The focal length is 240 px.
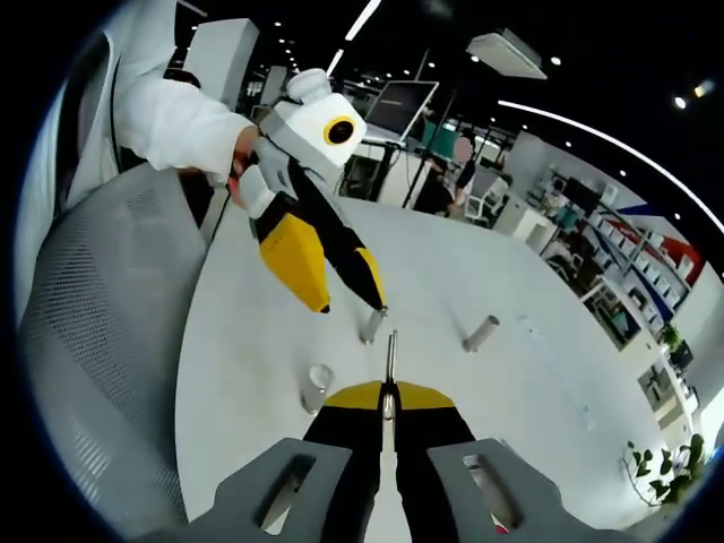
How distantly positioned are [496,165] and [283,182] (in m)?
6.145

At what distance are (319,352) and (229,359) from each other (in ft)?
0.333

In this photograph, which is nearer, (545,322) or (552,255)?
(545,322)

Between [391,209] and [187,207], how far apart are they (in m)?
0.530

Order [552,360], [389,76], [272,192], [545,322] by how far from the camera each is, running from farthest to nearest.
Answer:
[389,76] > [545,322] > [552,360] > [272,192]

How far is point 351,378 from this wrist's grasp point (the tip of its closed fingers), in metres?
0.129

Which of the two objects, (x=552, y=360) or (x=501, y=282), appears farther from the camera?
(x=501, y=282)

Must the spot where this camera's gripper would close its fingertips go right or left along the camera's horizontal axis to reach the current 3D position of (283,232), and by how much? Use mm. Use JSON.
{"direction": "left", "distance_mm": 51}

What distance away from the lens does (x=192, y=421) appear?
0.460ft

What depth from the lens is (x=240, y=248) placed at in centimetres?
34.2

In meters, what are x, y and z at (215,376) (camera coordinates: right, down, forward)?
(-0.158, 0.096, 0.185)

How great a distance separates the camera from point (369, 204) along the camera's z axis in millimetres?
654

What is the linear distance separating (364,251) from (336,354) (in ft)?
0.468

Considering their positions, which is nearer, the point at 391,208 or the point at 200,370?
the point at 200,370

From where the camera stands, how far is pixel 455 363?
0.991ft

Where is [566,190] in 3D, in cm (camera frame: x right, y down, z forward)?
(293.8, -135.2, 269.7)

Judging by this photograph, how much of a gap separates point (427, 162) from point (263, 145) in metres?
2.187

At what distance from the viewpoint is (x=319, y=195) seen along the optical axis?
183mm

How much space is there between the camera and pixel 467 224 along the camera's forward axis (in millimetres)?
829

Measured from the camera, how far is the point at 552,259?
336.2cm

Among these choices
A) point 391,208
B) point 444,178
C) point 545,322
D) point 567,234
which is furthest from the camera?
point 567,234

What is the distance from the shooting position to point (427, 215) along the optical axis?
29.17 inches

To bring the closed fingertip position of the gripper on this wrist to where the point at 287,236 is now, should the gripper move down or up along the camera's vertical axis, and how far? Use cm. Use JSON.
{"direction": "up", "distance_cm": 8.2}

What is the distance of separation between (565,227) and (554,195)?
63.7 centimetres

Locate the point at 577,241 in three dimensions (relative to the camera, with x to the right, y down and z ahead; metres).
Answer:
(3.503, -0.636, 3.091)

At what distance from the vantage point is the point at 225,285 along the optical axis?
27.6 cm

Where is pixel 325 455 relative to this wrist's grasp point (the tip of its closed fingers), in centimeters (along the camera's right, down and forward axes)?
(-1.7, -1.5, -7.5)
